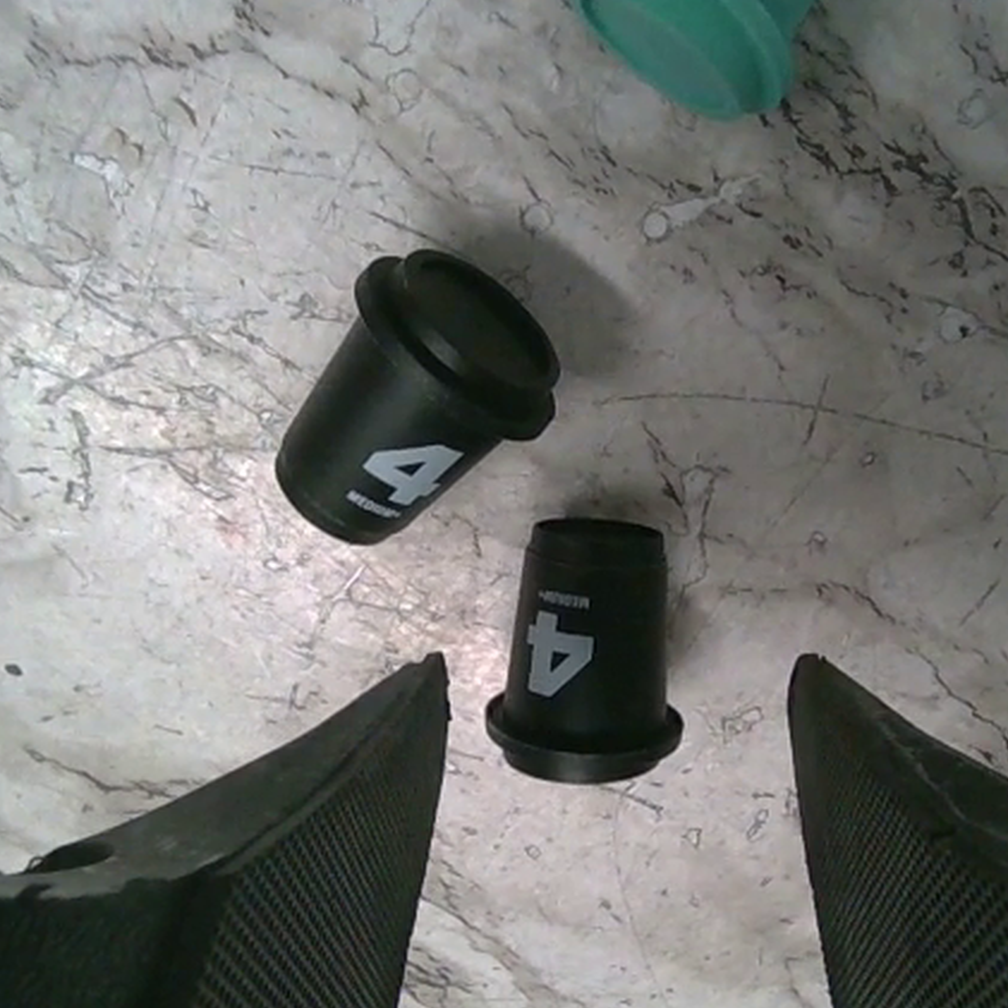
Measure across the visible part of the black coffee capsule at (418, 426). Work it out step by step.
True size ≈ 4.8 cm
Edge pixels: (364, 542), (488, 278)
Apparent size = √((488 - 364)² + (542 - 278)²) = 292 px
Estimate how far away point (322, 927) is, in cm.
8.7
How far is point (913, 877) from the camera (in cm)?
8.5
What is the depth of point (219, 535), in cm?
17.9
